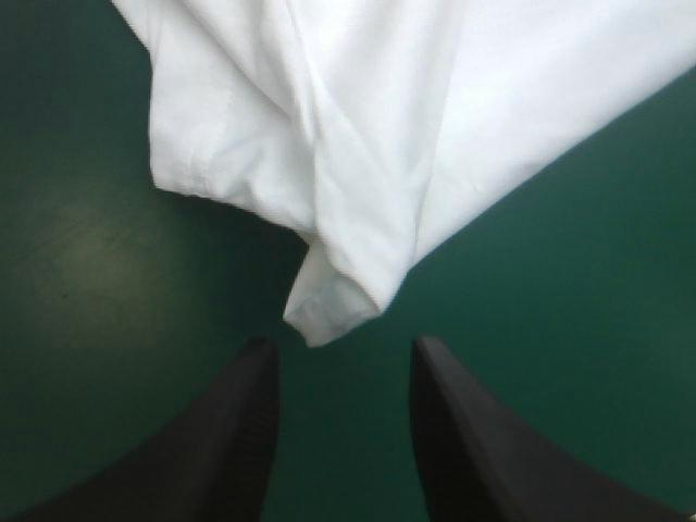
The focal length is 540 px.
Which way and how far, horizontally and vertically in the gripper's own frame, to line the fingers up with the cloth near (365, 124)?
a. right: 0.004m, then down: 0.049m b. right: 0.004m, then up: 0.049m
b.
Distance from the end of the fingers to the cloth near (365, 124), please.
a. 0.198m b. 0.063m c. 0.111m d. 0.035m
b.
